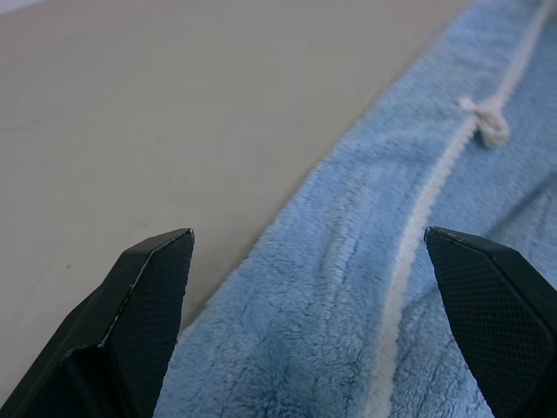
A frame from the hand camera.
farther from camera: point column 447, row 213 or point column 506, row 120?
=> point column 506, row 120
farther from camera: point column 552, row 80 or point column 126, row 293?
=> point column 552, row 80
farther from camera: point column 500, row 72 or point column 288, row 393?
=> point column 500, row 72
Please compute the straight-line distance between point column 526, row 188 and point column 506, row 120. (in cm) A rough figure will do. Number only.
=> 5
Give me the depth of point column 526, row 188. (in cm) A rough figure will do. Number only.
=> 16
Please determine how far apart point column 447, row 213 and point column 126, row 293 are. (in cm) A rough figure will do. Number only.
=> 14
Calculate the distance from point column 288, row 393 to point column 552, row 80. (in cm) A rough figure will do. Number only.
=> 24
